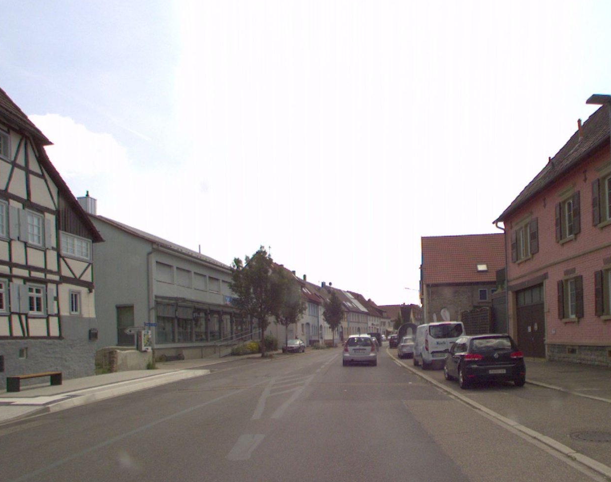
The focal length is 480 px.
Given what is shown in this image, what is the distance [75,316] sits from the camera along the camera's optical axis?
20149 millimetres

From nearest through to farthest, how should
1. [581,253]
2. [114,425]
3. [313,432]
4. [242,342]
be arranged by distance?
[313,432]
[114,425]
[581,253]
[242,342]

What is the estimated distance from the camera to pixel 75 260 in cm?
2089

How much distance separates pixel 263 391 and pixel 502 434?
7952mm

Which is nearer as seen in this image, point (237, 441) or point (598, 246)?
point (237, 441)

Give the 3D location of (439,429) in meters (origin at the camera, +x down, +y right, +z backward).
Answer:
(2.97, 2.15, -7.16)

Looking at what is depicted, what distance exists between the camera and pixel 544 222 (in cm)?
2067

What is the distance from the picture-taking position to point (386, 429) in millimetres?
7340

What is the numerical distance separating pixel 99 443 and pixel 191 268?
3326 centimetres

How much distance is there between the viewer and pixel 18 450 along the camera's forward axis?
23.7 ft

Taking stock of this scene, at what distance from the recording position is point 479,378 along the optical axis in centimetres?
1195

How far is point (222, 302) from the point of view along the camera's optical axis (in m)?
45.3

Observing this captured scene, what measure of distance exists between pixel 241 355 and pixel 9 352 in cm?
2651

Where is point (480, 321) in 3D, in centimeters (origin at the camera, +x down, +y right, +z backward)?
(497, 1111, -2919)

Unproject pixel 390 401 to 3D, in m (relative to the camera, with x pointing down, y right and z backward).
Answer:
(3.64, 1.98, -10.52)

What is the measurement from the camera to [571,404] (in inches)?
347

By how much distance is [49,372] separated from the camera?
56.0 ft

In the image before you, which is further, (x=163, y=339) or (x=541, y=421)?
(x=163, y=339)

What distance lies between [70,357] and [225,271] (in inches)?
1034

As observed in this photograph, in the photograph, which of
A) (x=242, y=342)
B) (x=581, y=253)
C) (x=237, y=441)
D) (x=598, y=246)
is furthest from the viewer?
(x=242, y=342)

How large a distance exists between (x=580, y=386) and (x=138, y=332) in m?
22.4

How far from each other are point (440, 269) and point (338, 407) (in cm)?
4700

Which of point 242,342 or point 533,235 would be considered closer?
point 533,235
